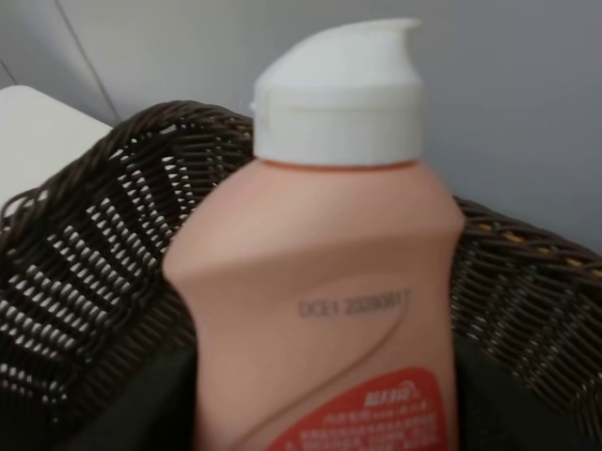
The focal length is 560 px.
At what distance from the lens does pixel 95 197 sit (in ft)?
1.021

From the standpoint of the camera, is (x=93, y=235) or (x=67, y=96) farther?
(x=67, y=96)

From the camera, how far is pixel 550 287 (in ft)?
0.806

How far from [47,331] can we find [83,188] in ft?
0.264

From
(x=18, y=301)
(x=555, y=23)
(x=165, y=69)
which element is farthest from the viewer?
(x=165, y=69)

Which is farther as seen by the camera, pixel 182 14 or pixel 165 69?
pixel 165 69

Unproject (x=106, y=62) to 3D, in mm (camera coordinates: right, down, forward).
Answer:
(-154, -133, 455)

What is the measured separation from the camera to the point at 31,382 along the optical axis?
0.305 meters

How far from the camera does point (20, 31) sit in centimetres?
50.8

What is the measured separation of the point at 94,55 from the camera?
459 mm

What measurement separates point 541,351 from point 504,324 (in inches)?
6.82

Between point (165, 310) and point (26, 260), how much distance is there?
0.086 metres

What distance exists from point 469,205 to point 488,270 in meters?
0.031

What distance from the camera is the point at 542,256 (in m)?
0.237

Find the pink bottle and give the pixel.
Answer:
[321, 282]

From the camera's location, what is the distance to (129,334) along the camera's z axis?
13.40 inches

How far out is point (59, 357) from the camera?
0.319 m

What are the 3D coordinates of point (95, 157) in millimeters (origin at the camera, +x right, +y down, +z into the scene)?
(-110, -39, 308)
